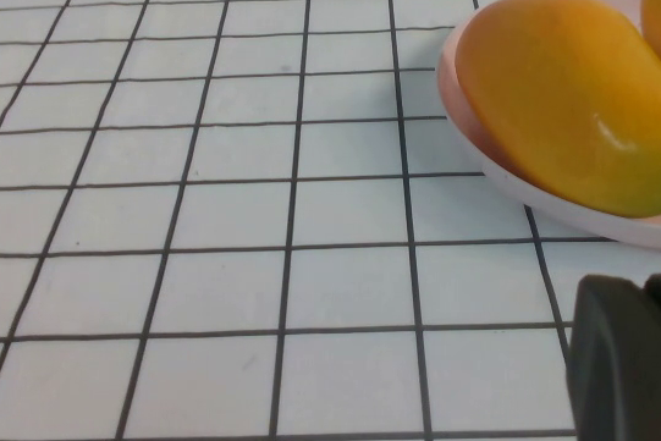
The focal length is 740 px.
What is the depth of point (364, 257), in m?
0.287
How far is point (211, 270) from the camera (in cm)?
28.7
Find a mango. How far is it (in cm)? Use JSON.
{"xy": [595, 122], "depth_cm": 25.5}
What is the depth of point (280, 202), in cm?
31.3
